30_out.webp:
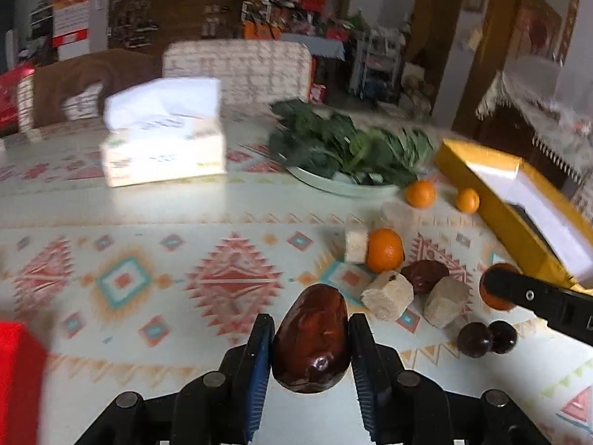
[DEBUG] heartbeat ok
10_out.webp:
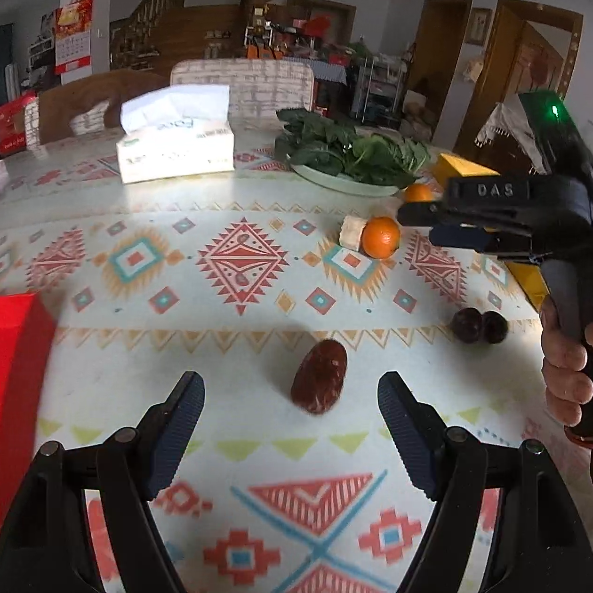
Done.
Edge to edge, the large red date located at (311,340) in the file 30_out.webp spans 0.026 metres.
